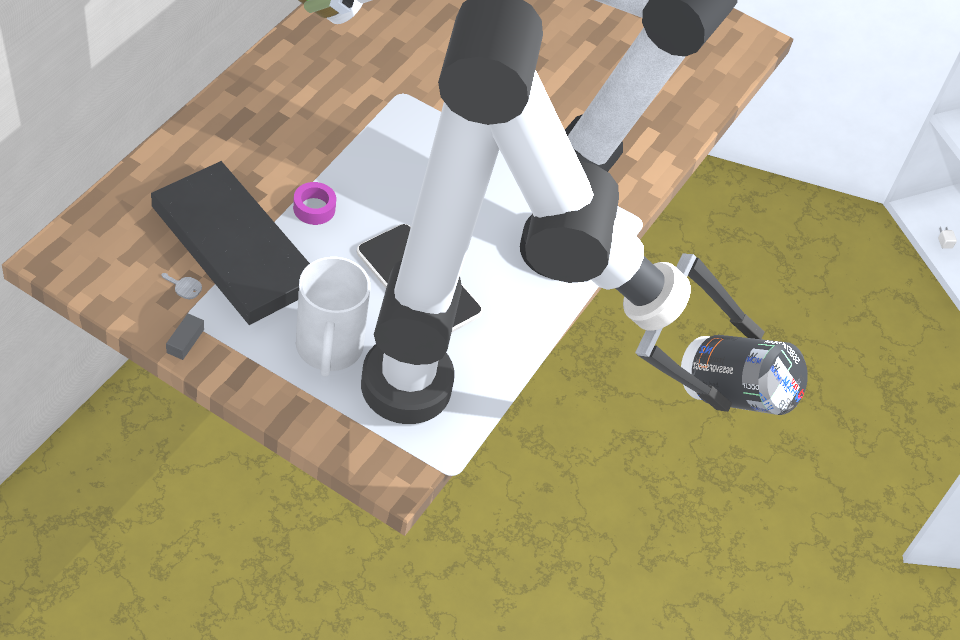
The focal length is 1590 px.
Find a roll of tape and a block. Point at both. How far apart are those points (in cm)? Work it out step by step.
Roll of tape: pixel (313, 213), depth: about 181.6 cm
Block: pixel (185, 336), depth: about 169.2 cm
Gap across the image: about 18.5 cm
Depth gap = 181.6 - 169.2 = 12.4 cm
Distance = sqrt(gap across the image^2 + depth gap^2) = sqrt(18.5^2 + 12.4^2) = 22.3 cm
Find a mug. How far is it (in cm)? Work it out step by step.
Position in the image: (332, 329)
Edges: (328, 374), (336, 257)
Size in pixels = sqrt((336 - 328)^2 + (374 - 257)^2) = 117 px
True size: about 12.6 cm
Distance from the camera = focal length * true size / size in pixels = 1590 * 12.6 / 117 = 171.2 cm
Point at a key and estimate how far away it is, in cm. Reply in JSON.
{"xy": [185, 286], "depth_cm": 175.2}
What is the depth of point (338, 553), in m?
2.496
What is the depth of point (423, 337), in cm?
156.8
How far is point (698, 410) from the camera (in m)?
2.749
